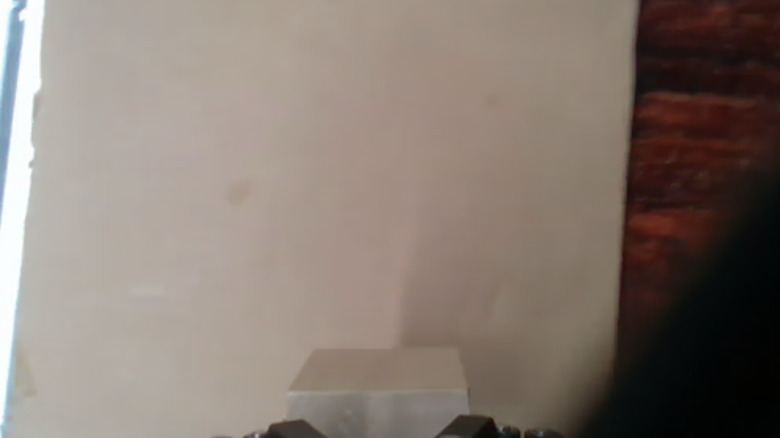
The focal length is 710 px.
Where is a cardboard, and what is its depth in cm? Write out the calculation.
Position in the image: (333, 123)
Edges: (26, 236), (620, 236)
Span in pixels = 620 − 26 = 594 px
Actual span ≈ 29.1 cm
Distance = focal length × actual span / span in pixels = 710 × 29.1 / 594 = 34.8 cm
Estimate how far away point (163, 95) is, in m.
0.353
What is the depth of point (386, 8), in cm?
35.1
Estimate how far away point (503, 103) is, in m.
0.346
